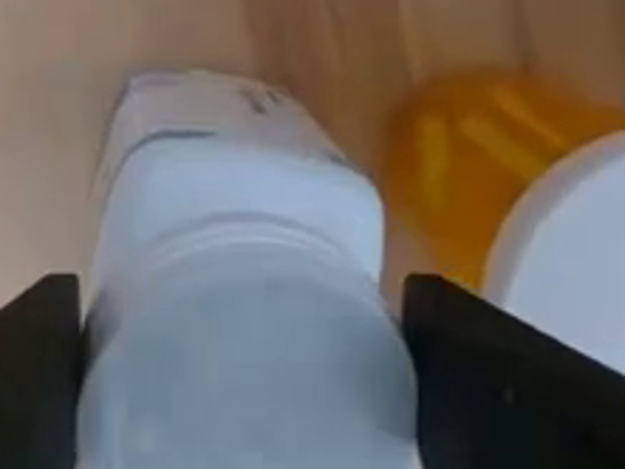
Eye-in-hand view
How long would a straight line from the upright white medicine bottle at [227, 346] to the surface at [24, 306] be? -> Roughly 0.021m.
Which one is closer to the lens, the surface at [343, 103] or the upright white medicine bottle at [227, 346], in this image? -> The upright white medicine bottle at [227, 346] is nearer.
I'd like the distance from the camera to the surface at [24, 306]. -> Somewhere near 0.091m.
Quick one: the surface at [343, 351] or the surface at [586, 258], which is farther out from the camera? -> That would be the surface at [586, 258].
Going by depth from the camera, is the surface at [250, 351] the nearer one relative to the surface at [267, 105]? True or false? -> true
